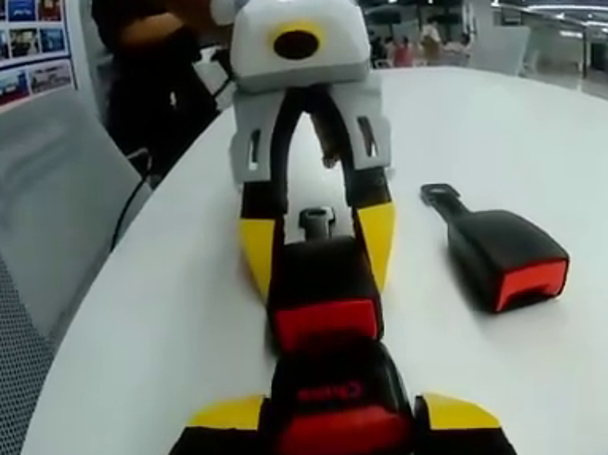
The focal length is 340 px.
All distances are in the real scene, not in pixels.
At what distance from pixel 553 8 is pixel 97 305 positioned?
20.990 feet

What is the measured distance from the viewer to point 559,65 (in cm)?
370.1

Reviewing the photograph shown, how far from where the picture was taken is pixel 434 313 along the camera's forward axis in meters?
0.167

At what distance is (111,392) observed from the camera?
0.152m

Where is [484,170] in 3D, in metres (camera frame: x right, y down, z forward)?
(0.192, -0.065, 0.321)

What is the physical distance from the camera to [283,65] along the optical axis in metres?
0.163

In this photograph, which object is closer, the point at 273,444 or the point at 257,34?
the point at 273,444

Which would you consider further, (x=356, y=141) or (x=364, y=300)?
(x=356, y=141)

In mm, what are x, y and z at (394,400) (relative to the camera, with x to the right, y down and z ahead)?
(30, 59, 100)

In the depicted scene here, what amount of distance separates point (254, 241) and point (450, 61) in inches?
212.81

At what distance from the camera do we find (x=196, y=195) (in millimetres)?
389

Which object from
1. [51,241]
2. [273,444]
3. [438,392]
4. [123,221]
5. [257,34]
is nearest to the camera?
[273,444]

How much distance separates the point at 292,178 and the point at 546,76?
5507mm

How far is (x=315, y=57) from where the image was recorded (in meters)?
0.159

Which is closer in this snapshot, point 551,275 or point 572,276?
point 551,275

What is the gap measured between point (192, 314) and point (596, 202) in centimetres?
36.0

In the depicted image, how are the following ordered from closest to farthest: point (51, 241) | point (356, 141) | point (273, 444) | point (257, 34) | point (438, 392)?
point (273, 444) < point (438, 392) < point (257, 34) < point (356, 141) < point (51, 241)

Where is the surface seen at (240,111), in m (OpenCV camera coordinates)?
(-0.039, -0.071, 0.196)

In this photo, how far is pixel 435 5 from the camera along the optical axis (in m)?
4.644

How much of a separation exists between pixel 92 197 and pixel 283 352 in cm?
34.4

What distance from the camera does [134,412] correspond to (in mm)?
139

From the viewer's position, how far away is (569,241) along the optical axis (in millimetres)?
192

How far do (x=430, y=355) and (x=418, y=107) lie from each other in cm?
62.3
